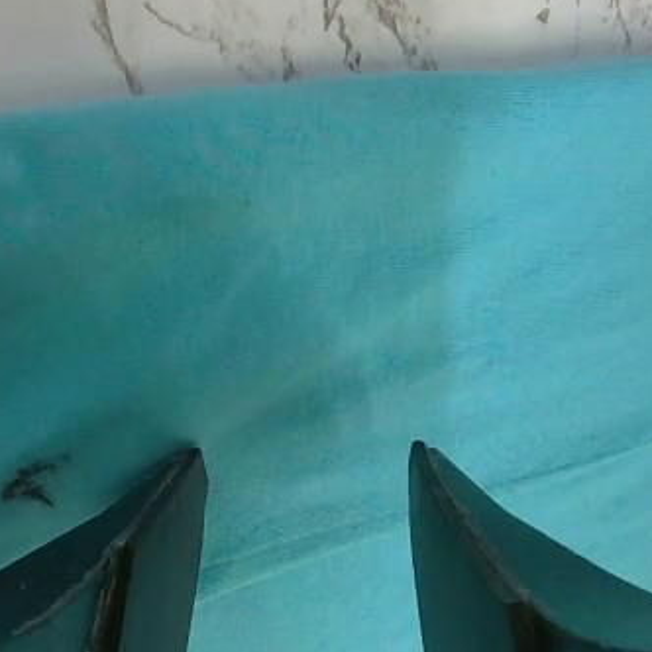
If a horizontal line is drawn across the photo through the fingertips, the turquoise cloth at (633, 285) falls above it.
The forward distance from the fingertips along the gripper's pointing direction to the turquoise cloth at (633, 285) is 0.049 m.
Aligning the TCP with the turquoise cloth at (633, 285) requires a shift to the right.
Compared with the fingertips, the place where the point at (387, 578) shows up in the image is lower.
